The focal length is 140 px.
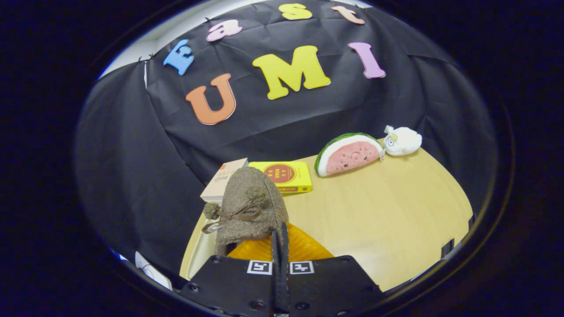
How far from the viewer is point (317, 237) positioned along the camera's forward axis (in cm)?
34.7

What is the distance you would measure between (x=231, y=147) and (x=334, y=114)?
0.664m

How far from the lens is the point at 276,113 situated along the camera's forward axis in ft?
2.439

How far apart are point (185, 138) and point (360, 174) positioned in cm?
105.8

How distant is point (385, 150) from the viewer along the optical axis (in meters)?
0.559

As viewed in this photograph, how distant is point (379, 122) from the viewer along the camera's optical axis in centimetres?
73.5

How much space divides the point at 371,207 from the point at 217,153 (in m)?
0.921

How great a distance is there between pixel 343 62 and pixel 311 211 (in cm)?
85.7

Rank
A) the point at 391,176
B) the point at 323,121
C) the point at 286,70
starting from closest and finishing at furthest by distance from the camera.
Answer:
the point at 391,176 < the point at 286,70 < the point at 323,121

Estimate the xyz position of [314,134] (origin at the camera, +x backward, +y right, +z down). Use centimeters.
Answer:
(-80.3, 16.4, -17.1)

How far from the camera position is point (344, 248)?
28.0 centimetres

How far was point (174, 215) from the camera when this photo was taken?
2.221 feet

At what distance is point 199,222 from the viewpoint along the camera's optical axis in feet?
1.653

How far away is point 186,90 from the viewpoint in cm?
63.3

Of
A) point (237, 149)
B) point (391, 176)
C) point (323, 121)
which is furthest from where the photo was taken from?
point (237, 149)

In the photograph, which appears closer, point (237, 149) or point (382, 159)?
point (382, 159)

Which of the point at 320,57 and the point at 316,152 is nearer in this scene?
the point at 320,57

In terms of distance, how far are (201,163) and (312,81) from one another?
96.6 centimetres

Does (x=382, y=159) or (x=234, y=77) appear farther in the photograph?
(x=234, y=77)

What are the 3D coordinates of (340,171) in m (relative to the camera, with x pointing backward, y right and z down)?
(-0.556, 0.224, 0.053)

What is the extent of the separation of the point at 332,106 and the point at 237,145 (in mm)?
629

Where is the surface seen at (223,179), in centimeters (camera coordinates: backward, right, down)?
(-60.7, -28.9, 9.9)

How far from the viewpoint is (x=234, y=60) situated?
1.826 ft
